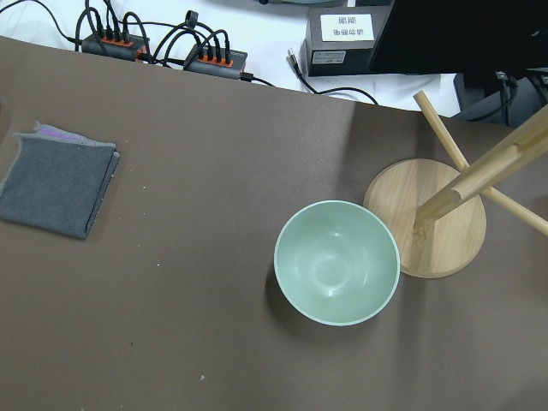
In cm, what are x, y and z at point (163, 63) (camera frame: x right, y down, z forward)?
(-17.3, -21.7, 61.2)

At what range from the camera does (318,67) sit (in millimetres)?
647

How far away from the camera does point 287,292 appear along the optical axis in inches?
16.40

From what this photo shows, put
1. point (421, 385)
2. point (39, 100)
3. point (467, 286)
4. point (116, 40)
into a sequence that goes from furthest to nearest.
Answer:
point (116, 40) → point (39, 100) → point (467, 286) → point (421, 385)

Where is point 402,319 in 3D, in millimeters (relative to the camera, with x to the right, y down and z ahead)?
(147, 134, 459)

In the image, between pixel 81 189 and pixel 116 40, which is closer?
pixel 81 189

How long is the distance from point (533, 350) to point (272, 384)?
30.0 centimetres

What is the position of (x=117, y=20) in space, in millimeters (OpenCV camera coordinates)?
(-255, -299, 641)

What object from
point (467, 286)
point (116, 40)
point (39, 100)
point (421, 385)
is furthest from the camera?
point (116, 40)

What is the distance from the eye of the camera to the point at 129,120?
0.533m

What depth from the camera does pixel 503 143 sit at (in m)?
0.297

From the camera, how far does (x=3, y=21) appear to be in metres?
0.694

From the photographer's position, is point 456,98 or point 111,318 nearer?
point 111,318

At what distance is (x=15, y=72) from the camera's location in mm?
554

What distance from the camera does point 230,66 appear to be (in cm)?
64.2

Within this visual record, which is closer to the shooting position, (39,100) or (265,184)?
(265,184)

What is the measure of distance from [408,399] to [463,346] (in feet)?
0.287

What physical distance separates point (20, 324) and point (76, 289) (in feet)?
0.235

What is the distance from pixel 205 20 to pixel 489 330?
0.651 m

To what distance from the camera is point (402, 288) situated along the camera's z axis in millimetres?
469

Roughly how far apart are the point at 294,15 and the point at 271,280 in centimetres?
49.3

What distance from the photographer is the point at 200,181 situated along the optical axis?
508mm

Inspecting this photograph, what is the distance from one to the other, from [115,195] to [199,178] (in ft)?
0.352
